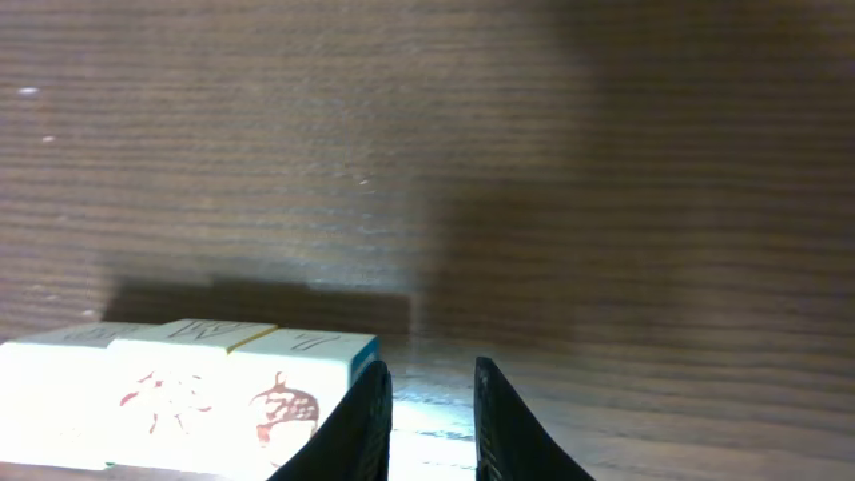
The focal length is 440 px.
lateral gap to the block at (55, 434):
9 centimeters to the left
